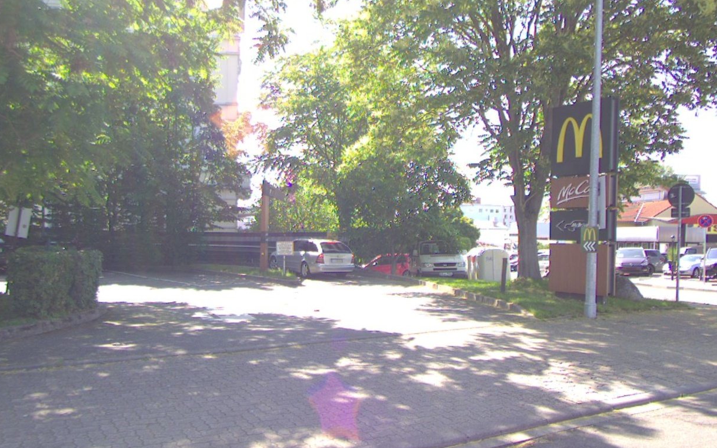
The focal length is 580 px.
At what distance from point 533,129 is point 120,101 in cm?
1091

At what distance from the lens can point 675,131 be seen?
16.6 meters

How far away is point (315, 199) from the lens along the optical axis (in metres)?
27.8

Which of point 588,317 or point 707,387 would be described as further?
point 588,317

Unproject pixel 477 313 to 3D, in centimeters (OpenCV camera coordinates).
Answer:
(227, 165, 1124)

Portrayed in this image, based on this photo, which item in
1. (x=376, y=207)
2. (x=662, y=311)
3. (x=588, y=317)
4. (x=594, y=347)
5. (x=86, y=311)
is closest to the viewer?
(x=594, y=347)

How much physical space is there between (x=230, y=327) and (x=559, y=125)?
30.1 feet

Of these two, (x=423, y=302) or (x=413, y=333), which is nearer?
(x=413, y=333)

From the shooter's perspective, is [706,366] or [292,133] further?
[292,133]

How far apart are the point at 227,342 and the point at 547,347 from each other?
446cm

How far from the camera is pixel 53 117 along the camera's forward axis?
699 cm

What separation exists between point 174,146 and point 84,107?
1580cm

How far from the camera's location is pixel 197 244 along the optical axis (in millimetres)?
22961

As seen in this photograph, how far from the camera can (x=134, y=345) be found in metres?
6.97

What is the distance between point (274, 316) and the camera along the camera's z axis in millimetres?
10452

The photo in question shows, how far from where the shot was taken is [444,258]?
22.5 meters

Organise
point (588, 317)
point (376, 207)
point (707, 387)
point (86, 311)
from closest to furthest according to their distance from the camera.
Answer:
point (707, 387) → point (86, 311) → point (588, 317) → point (376, 207)

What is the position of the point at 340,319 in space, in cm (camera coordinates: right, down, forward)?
(-33, 161, 1006)

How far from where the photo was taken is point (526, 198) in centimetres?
1607

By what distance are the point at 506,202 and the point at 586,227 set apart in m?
4.63

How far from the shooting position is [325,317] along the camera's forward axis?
10325mm

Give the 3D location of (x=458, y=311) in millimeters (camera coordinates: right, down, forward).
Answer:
(1918, 1645, 11326)

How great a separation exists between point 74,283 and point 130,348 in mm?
3224
